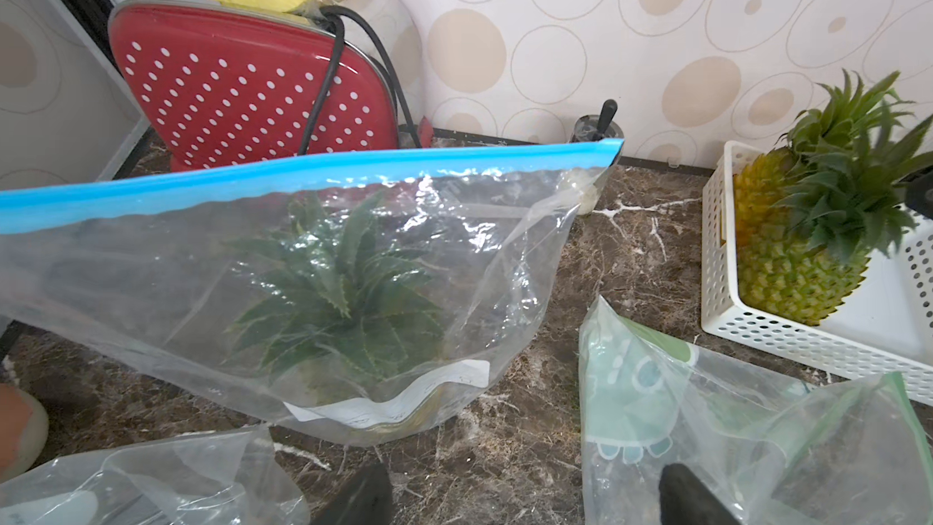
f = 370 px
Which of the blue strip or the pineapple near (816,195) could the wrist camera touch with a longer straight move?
the pineapple

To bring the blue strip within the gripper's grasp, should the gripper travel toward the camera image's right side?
no

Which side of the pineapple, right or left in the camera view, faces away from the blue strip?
right

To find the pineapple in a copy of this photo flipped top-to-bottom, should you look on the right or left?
right

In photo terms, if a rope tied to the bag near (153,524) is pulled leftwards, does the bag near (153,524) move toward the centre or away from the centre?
away from the centre

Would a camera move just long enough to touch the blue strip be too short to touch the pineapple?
yes

